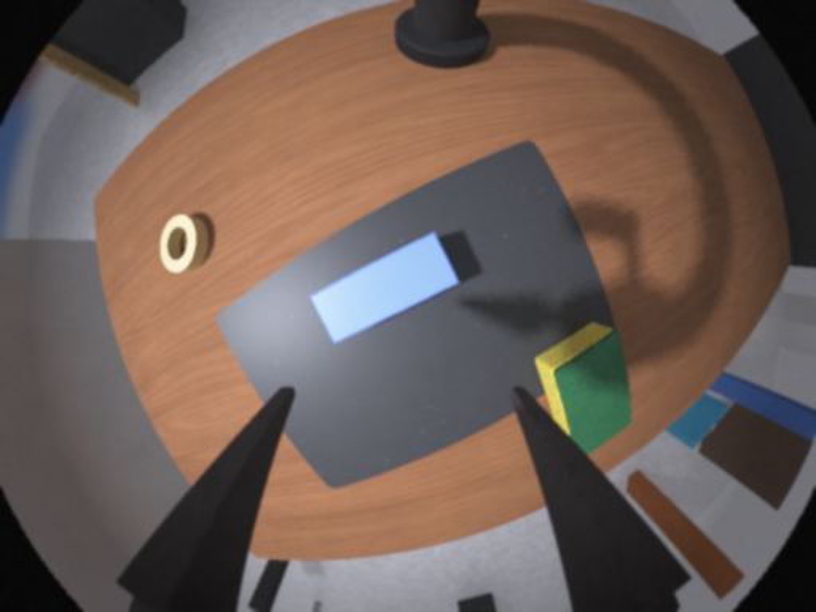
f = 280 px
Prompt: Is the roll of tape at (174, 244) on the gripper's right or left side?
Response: Left.

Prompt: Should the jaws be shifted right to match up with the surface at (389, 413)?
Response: No.

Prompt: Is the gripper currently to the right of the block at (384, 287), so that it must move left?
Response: Yes.

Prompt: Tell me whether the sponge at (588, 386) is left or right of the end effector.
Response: Right.

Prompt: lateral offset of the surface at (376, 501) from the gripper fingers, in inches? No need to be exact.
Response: 1 inch left.

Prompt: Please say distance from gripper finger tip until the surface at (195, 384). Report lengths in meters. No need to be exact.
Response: 0.26 meters.

